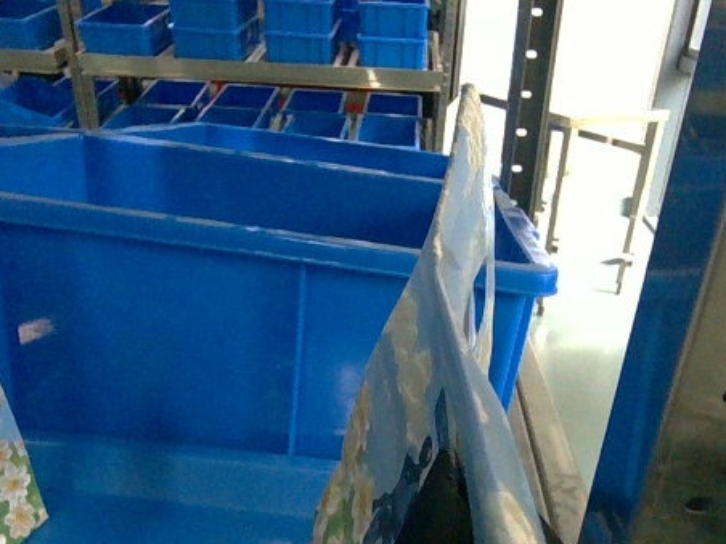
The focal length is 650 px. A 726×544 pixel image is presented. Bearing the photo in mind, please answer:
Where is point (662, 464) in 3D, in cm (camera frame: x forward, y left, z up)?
(22.2, -10.9, -7.0)

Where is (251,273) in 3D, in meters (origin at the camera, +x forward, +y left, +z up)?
(0.371, 0.062, -0.001)

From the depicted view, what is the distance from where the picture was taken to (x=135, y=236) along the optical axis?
37.1 cm

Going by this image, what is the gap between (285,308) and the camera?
374mm

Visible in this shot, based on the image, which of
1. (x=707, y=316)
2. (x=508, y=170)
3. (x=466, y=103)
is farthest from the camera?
(x=508, y=170)

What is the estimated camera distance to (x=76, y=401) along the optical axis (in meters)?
0.415

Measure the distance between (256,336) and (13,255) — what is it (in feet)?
0.480

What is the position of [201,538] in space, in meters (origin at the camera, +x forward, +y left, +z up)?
(0.372, 0.094, -0.156)

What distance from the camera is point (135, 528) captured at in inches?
14.81

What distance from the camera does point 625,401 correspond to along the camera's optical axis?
0.808 ft

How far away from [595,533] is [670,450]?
0.075 metres

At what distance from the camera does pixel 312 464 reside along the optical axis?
39.8 centimetres

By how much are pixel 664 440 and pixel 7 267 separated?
1.187 feet

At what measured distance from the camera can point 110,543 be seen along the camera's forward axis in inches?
14.37

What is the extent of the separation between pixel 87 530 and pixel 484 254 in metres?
0.339

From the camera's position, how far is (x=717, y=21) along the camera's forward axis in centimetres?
19.6

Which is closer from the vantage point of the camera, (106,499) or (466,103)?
(466,103)

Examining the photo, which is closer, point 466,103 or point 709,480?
point 466,103

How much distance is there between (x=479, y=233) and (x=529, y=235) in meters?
0.342

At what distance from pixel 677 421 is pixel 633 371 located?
0.100 feet

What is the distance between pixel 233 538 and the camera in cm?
37.4

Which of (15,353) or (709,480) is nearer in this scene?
(709,480)

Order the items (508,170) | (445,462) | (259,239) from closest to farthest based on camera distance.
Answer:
(445,462) < (259,239) < (508,170)
